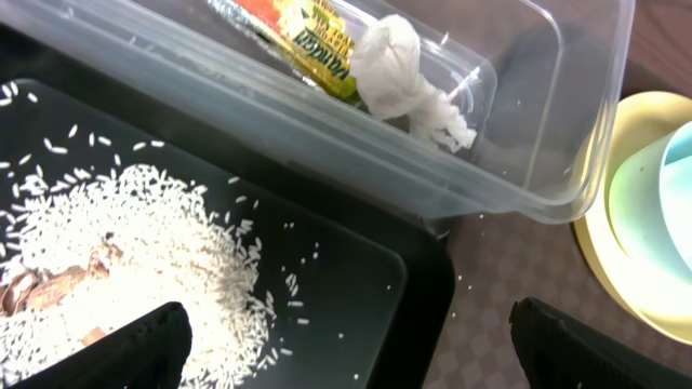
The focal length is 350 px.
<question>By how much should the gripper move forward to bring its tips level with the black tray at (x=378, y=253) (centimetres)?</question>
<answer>Approximately 10.7cm</answer>
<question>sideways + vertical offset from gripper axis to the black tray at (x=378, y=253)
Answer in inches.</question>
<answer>Right 0.8in and down 2.2in</answer>
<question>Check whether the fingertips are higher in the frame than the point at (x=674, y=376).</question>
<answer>Yes</answer>
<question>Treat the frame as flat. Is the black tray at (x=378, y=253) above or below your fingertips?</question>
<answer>Above</answer>
